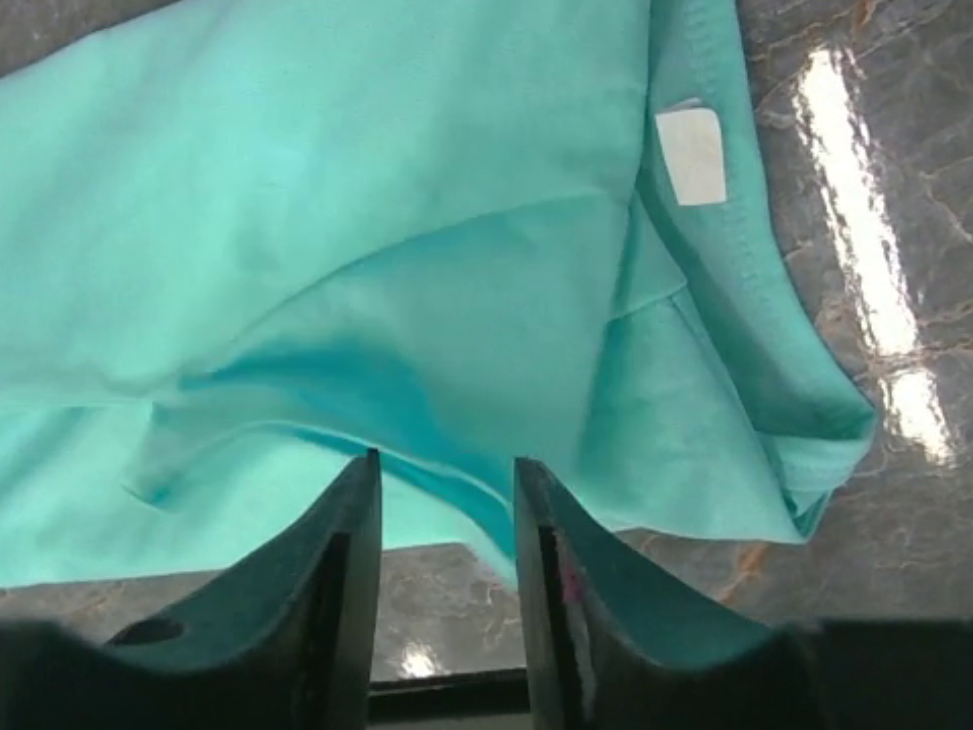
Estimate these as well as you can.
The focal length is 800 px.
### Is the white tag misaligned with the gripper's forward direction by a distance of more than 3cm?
yes

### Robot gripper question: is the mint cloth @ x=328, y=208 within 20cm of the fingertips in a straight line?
yes

